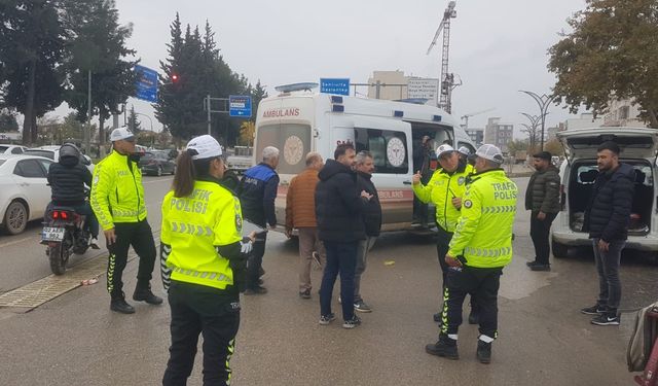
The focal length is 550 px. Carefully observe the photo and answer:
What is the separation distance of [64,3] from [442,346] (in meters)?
42.5

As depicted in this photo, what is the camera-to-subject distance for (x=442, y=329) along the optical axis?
4633 mm

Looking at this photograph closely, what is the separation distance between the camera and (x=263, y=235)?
21.1 feet

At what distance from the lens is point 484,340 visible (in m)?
4.50

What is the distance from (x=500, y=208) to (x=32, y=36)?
4033 cm

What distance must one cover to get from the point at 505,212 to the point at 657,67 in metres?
15.4

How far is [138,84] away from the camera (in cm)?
4375

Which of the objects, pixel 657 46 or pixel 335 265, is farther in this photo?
pixel 657 46

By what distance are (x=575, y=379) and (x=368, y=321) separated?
6.51 feet

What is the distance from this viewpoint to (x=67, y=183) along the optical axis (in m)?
7.11

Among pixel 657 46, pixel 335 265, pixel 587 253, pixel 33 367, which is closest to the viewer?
pixel 33 367

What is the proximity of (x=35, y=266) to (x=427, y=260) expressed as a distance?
5707 millimetres

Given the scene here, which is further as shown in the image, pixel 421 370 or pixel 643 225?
pixel 643 225

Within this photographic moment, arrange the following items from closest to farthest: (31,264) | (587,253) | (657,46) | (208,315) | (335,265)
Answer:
(208,315) → (335,265) → (31,264) → (587,253) → (657,46)

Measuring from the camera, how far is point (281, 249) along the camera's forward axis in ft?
30.5

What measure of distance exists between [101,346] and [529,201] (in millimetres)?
6191

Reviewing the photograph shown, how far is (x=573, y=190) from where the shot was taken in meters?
9.22

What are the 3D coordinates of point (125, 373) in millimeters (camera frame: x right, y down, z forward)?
(-1520, 1347, 4105)

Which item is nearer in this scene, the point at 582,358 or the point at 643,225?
the point at 582,358

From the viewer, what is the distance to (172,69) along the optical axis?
61938mm

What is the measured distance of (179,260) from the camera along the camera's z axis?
312 cm

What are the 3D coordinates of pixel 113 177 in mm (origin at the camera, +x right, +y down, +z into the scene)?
(-2107, -151, 5363)

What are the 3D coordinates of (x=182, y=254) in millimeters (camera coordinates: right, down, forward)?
(-831, 350, 3111)
